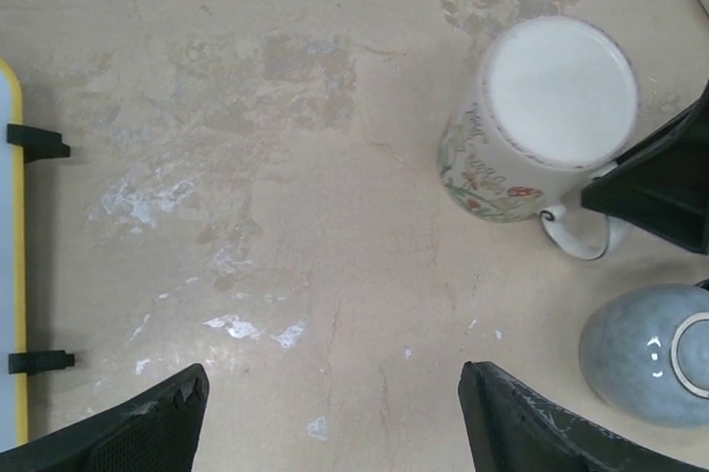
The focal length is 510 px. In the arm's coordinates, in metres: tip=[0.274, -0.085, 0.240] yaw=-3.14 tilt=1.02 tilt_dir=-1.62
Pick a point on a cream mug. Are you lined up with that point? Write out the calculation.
Cream mug: at (542, 123)
Going straight down, the gripper lands at: (330, 378)
Offset right in the picture ≈ 0.117 m
Offset up in the picture ≈ 0.145 m
Picture right, in the arm's axes = (cos(yaw), sin(yaw)) = (cos(-3.14), sin(-3.14)) = (-1.000, -0.002)
Picture up, in the arm's axes = (-sin(yaw), cos(yaw)) = (0.002, -1.000)
Move = offset right × picture right + offset up × picture up = 0.117 × (-1.000, -0.002) + 0.145 × (0.002, -1.000) = (-0.117, -0.145) m
New position = tip + move = (0.274, -0.085) + (-0.117, -0.145) = (0.157, -0.230) m
Length of the move = √((-0.117)² + (-0.145)²) = 0.186 m
Lined up (within 0.02 m)? 0.186 ≥ 0.02, so no
